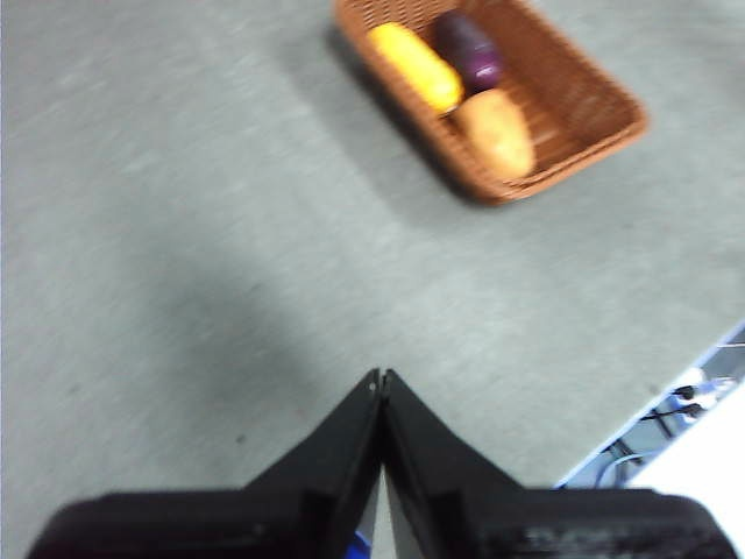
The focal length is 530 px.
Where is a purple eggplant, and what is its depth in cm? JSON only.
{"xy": [463, 46], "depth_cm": 53.9}
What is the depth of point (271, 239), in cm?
45.2
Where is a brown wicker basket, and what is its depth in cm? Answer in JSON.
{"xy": [583, 117], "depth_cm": 52.4}
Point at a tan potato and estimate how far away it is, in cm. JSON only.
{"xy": [492, 122], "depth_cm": 50.1}
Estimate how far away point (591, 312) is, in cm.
44.6
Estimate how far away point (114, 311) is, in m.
0.407
